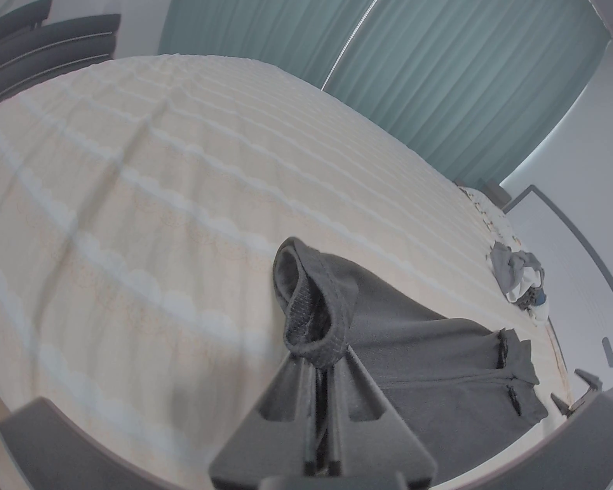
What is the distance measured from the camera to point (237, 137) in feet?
0.847

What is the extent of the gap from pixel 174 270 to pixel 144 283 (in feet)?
0.074

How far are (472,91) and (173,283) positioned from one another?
6.187ft

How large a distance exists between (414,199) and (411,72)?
4.249ft

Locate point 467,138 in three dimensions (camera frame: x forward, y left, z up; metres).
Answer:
(1.176, -1.261, 0.843)

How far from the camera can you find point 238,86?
41.4cm

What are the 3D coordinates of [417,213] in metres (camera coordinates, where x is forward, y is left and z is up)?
(0.404, -0.246, 0.069)

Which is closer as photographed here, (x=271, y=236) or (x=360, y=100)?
(x=271, y=236)

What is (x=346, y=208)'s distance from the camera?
27.4 centimetres

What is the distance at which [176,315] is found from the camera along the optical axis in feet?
0.369

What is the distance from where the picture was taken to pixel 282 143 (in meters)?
0.307

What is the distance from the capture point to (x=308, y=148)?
34.0cm

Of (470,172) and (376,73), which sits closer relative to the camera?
(376,73)

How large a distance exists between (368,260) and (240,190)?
16.4 centimetres

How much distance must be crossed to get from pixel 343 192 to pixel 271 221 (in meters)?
0.145

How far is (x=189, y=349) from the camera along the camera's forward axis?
4.10 inches

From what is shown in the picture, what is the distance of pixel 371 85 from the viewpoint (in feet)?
3.751

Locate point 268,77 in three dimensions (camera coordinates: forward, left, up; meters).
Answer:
(0.642, 0.159, 0.657)

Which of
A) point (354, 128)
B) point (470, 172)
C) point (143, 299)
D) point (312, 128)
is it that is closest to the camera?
point (143, 299)

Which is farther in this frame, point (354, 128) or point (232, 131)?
point (354, 128)

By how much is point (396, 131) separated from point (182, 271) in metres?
1.673

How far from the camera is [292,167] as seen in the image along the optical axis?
0.902 ft

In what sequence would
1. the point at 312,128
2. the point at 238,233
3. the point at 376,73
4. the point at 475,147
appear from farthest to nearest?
the point at 475,147 → the point at 376,73 → the point at 312,128 → the point at 238,233
